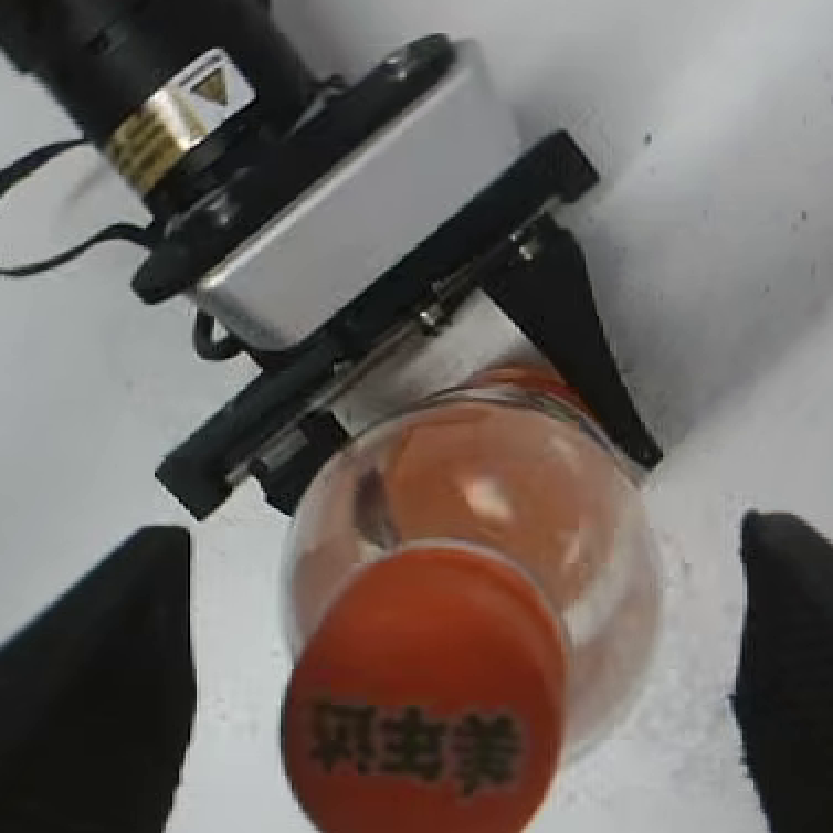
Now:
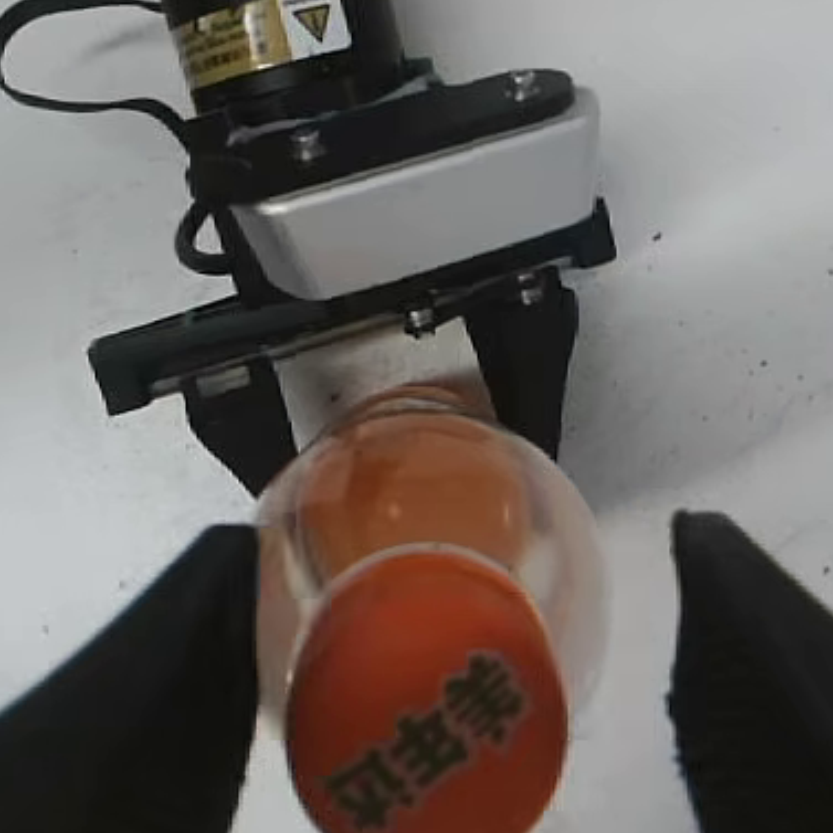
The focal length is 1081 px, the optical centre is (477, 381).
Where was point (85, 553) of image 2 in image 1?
[250, 649]
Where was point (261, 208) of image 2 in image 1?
[204, 285]
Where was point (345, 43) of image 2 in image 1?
[250, 95]
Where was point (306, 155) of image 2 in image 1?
[223, 219]
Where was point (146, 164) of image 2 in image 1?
hidden
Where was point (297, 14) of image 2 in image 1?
[194, 90]
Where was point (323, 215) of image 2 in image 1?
[261, 267]
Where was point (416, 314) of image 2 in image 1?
[426, 313]
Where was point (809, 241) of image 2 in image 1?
[799, 76]
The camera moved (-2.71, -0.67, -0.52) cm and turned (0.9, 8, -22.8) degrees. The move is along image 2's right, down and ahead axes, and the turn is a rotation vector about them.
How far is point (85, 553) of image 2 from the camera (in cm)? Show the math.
Match in image 1: (250, 649)
Lens distortion: small
Corrected for the turn = (250, 649) rotated by (-0.9, -8, 22.8) degrees = (-6, 534)
Parallax in x = -6 - 85 = -91 px
Pixels from centre = -6 - 477 = -483 px
Depth = (focal length * move right - pixels from centre * move ahead) / parallax = (1081 * (-2.71) - (-483) * (-0.52)) / (-91) = (-2929.51 - 251.16) / (-91) = -3180.67 / (-91) = 35.0 cm
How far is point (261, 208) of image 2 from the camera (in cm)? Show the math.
Match in image 1: (204, 285)
Lens distortion: small
Corrected for the turn = (204, 285) rotated by (-0.9, -8, 22.8) degrees = (100, 165)
Parallax in x = 100 - 261 = -161 px
Pixels from centre = 100 - 477 = -377 px
Depth = (focal length * move right - pixels from centre * move ahead) / parallax = (1081 * (-2.71) - (-377) * (-0.52)) / (-161) = (-2929.51 - 196.04) / (-161) = -3125.55 / (-161) = 19.4 cm
